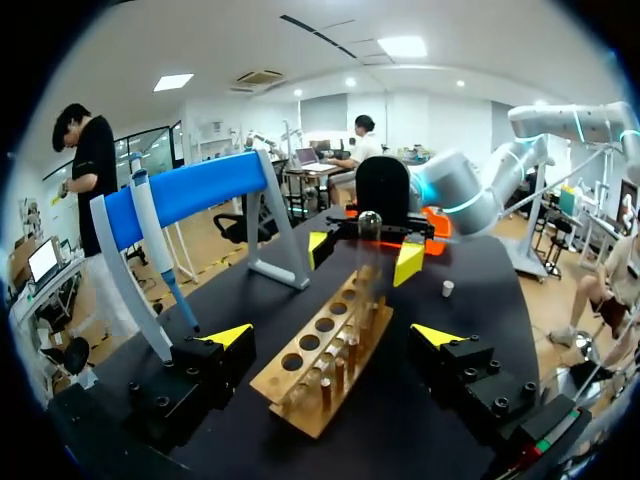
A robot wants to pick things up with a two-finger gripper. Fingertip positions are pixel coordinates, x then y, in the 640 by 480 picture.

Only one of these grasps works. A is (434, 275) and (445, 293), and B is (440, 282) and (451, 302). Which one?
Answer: B

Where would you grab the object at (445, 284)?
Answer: [[436, 288], [455, 295]]

